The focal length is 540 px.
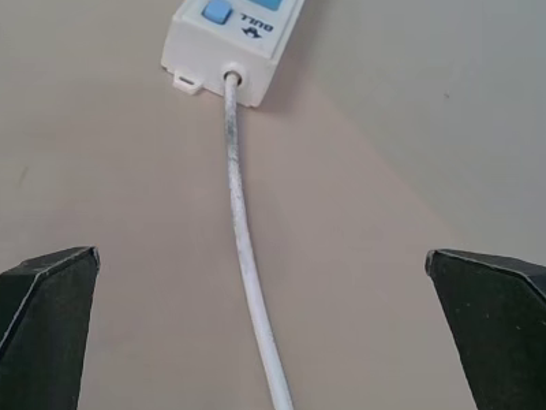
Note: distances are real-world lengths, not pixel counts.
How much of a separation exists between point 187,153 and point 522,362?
20.3 centimetres

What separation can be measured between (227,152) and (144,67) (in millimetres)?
71

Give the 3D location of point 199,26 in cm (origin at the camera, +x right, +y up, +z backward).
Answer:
(-3.5, 8.5, -25.5)

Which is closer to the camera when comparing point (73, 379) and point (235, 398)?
point (73, 379)

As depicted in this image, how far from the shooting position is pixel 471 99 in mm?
396

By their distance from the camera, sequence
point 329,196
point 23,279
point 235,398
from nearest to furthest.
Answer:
point 23,279 → point 235,398 → point 329,196

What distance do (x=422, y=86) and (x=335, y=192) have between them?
14.0 centimetres

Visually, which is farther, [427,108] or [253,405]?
[427,108]

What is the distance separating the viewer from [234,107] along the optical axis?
0.881 feet

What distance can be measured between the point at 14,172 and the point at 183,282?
0.277 ft

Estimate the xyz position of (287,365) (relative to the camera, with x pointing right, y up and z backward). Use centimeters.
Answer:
(0.5, -6.2, -21.0)

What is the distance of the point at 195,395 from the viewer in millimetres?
188

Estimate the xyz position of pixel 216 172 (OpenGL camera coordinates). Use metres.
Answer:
(-0.028, 0.015, -0.259)

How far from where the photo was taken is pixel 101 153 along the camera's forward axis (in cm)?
24.0

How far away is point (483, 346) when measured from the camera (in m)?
0.088

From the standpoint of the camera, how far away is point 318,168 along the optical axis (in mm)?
290

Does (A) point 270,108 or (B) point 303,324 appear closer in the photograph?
(B) point 303,324

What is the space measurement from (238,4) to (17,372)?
244mm

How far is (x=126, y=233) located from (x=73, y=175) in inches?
1.43

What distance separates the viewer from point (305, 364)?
21.3 cm

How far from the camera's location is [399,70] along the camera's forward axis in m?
0.379

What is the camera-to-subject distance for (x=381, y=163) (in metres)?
0.314

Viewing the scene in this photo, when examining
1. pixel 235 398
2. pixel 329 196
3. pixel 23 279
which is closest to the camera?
pixel 23 279
